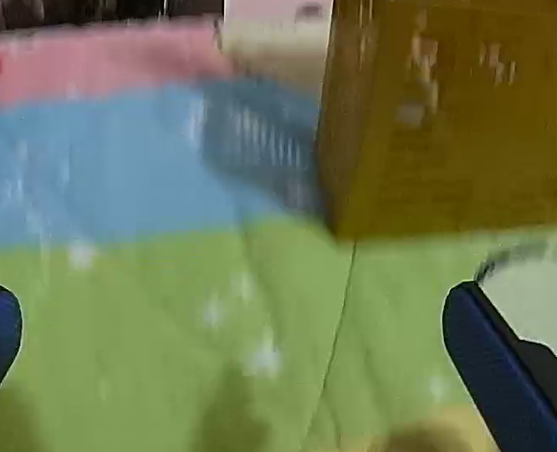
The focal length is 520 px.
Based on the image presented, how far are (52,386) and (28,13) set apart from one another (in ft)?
4.702

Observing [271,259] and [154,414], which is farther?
[271,259]

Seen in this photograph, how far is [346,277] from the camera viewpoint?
0.772 ft

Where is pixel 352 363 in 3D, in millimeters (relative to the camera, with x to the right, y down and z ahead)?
(31, 57, 206)

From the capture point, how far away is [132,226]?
0.795 feet

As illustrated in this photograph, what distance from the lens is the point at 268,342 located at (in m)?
0.210

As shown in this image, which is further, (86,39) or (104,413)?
(86,39)

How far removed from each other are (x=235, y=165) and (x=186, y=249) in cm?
6.1

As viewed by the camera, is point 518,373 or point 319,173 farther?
point 319,173

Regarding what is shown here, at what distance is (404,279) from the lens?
0.236m

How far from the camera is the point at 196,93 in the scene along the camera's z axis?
12.25 inches

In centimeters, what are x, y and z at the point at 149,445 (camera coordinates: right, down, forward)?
(-4.5, 8.3, 17.6)

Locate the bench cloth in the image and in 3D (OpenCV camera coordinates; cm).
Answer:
(79, 307), at (-8.5, 3.7, 21.0)

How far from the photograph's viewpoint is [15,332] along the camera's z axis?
103 millimetres

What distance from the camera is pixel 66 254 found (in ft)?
0.745

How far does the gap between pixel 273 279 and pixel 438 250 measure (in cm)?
8.5

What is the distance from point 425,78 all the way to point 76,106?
212mm

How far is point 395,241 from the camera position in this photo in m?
0.252
